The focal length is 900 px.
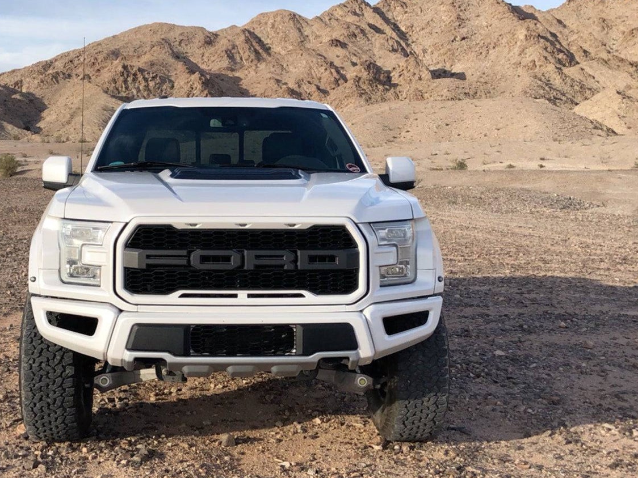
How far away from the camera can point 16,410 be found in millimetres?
5285

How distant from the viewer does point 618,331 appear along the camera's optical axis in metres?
8.02

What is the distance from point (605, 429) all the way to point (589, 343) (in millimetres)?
2214

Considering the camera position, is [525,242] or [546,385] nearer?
[546,385]

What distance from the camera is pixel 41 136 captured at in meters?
76.5

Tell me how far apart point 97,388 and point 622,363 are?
4121 millimetres

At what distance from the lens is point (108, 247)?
13.7 ft

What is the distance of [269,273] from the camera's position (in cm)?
424

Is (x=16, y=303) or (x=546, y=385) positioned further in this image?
(x=16, y=303)

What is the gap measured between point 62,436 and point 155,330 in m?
1.02

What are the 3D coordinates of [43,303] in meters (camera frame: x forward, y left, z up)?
(4.27, 1.32, -0.31)

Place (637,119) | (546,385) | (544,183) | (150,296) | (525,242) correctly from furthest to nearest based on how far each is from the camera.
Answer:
(637,119) → (544,183) → (525,242) → (546,385) → (150,296)

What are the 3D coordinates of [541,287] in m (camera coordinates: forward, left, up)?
(10.19, -2.45, -0.53)

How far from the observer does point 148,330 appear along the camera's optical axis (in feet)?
13.4

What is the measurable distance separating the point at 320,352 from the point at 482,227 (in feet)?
44.2

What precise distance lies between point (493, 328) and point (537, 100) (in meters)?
69.5

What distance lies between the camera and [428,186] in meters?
29.3

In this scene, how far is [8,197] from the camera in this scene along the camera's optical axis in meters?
23.6

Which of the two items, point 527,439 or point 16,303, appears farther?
point 16,303

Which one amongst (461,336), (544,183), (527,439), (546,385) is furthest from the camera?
(544,183)

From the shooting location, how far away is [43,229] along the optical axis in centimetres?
441

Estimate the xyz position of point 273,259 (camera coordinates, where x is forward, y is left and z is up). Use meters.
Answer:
(4.18, 0.21, -0.10)

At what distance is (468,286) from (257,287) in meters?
6.25
